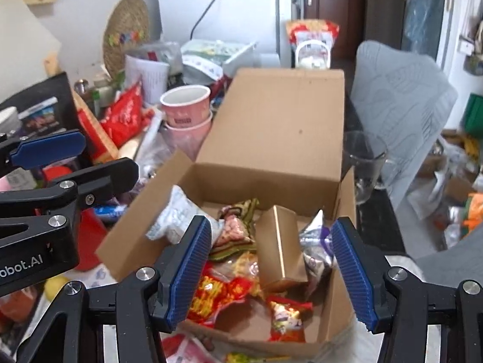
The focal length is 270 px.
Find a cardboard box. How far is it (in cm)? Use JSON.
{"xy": [280, 255], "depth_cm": 27.6}
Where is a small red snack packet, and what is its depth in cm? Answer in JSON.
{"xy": [288, 312], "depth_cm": 25.8}
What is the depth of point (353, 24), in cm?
333.9
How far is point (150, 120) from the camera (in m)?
0.459
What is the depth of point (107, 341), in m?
0.231
